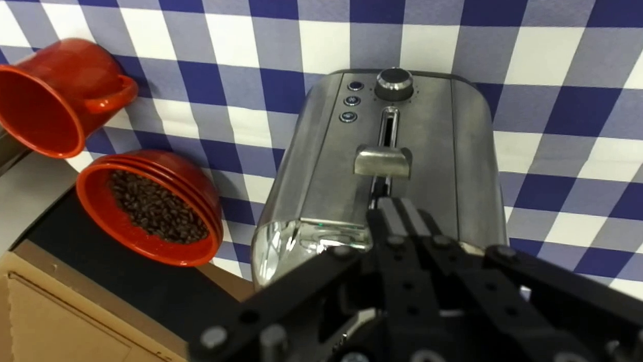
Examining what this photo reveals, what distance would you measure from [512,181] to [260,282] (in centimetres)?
24.9

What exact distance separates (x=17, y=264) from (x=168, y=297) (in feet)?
0.932

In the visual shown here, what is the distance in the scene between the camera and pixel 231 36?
32.1 cm

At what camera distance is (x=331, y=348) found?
114mm

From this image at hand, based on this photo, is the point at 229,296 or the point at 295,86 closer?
the point at 295,86

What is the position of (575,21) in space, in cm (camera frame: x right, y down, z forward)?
(16.9, -10.6, 25.0)

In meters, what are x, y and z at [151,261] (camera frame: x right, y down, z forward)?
(-0.381, 0.180, 0.848)

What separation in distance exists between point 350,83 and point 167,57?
7.19 inches

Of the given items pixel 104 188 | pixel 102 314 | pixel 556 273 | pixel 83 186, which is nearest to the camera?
pixel 556 273

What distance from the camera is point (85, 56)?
0.344 meters

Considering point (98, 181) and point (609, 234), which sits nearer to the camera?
point (609, 234)

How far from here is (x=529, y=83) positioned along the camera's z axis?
283 millimetres

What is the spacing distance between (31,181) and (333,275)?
1236 millimetres

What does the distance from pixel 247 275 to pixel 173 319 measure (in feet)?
1.248

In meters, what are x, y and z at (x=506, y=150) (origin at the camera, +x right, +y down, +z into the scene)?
(0.159, -0.027, 0.324)

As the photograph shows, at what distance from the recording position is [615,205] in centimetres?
33.2

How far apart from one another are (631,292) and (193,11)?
50.2 cm

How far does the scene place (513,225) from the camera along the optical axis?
0.374 m

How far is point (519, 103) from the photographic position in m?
0.295

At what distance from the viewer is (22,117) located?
0.356 metres

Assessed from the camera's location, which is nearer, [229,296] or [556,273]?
[556,273]

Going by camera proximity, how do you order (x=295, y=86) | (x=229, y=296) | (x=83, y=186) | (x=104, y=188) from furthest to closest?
(x=229, y=296), (x=104, y=188), (x=83, y=186), (x=295, y=86)

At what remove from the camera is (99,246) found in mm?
790
